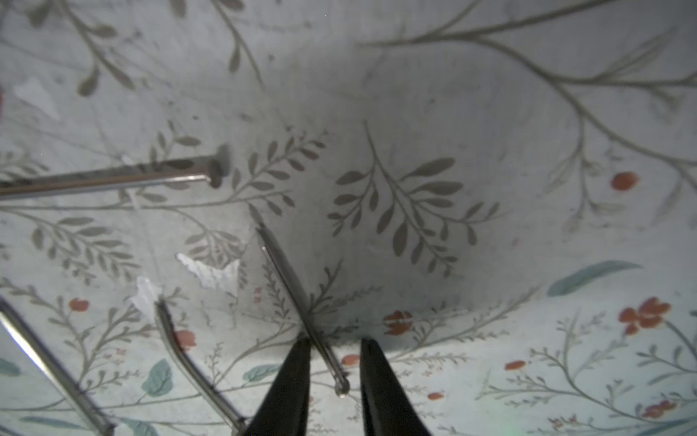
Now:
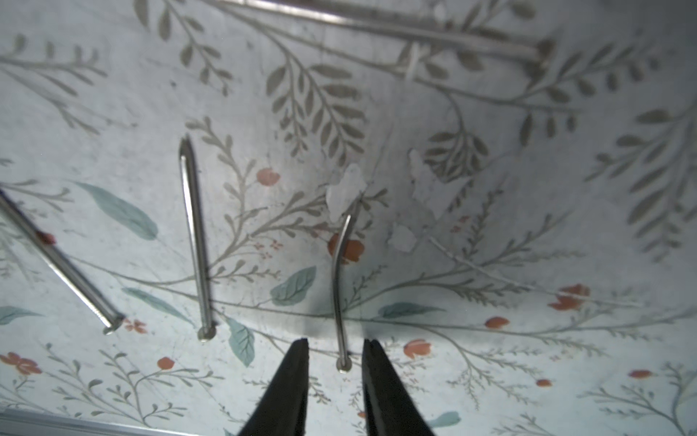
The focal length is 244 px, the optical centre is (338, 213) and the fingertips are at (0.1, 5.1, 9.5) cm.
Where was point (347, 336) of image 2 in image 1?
[231, 405]
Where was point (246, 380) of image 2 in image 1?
out of view
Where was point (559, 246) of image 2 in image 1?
[354, 287]
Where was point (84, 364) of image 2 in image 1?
out of view
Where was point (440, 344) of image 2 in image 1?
[317, 390]
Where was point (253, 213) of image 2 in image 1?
[85, 333]
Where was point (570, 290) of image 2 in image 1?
[394, 317]
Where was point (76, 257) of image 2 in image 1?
out of view
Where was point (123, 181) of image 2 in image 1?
out of view
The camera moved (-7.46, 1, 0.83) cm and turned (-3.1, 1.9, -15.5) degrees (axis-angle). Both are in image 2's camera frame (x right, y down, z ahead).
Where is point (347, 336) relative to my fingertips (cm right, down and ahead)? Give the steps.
Match in image 1: (231, 405)
Lens distortion: small
Without the rotation = (231, 405) rotated by (3.1, -1.9, 15.5) degrees = (180, 352)
Disparity in x = 180 − 347 = -167 px
Pixels from centre = 180 − 338 = -158 px
Depth = (focal length × move right − pixels from centre × move ahead) ÷ disparity = (244 × (-7.46) − (-158) × 0.83) ÷ (-167) = (-1820.24 − (-131.14)) ÷ (-167) = -1689.1 ÷ (-167) = 10.1 cm
Right of the camera ≈ 0.4 cm
Down from the camera ≈ 4.8 cm
Offset = (right, down, depth) − fingertips = (0.4, 4.8, 10.1) − (0.1, 5.1, 9.5) = (0.3, -0.3, 0.6) cm
Between the fingers? maybe
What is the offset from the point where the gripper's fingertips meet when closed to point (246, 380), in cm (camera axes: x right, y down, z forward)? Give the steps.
Match in image 1: out of view, so can't triangulate
Depth by eye ≈ 12.2 cm
Right of the camera ≈ -4.6 cm
Down from the camera ≈ 7.8 cm
Offset = (right, down, depth) − fingertips = (-4.6, 7.8, 12.2) − (0.1, 5.1, 9.5) = (-4.7, 2.7, 2.7) cm
Between the fingers? no
